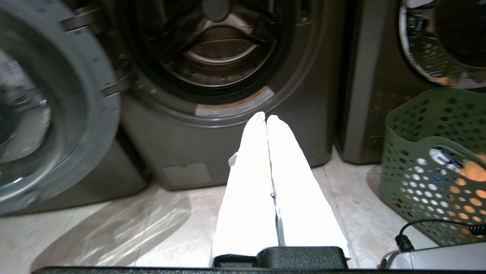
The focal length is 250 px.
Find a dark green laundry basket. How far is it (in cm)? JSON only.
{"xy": [436, 125], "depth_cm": 74.0}
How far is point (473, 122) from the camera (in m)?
0.667
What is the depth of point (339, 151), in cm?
94.5
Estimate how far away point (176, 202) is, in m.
0.938
